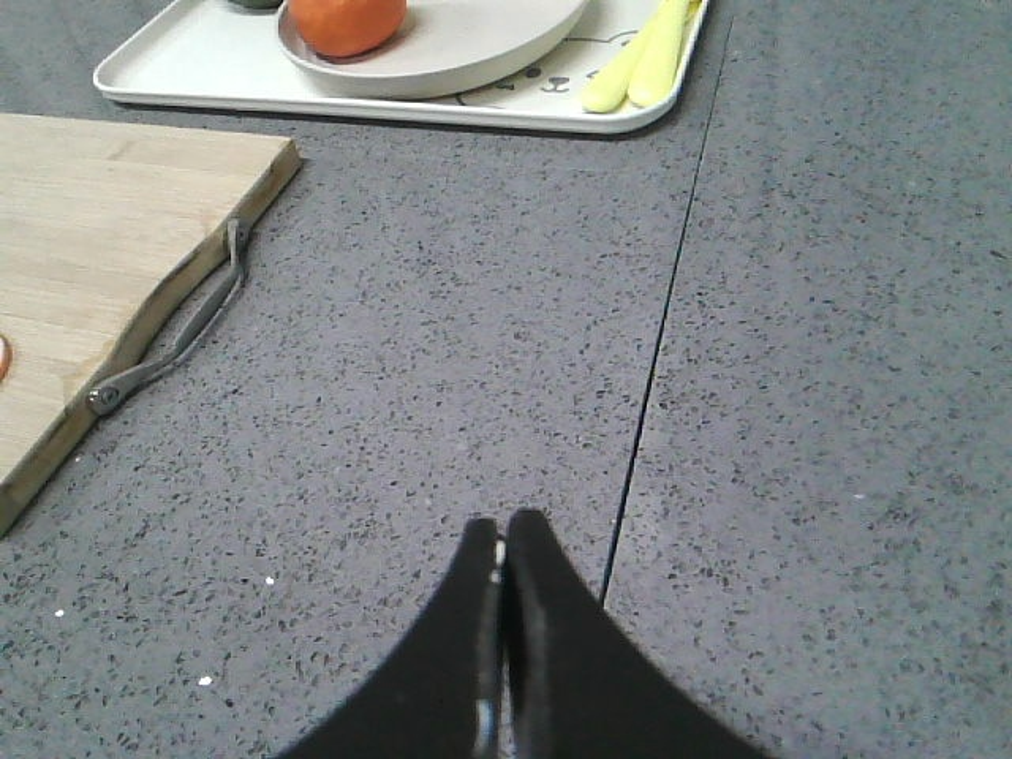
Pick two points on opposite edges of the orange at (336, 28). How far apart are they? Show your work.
Physical size ≈ 5.8 cm
Opposite edges: (298, 28), (396, 28)
Size in pixels = 396 - 298 = 98 px
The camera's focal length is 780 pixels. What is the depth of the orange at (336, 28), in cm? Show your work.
Distance = focal length * physical size / size in pixels = 780 * 5.8 / 98 = 46.2 cm
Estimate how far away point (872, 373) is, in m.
0.29
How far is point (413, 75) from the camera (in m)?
0.42
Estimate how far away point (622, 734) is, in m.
0.06
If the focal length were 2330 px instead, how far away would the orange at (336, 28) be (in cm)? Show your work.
Distance = focal length * physical size / size in pixels = 2330 * 5.8 / 98 = 137.9 cm
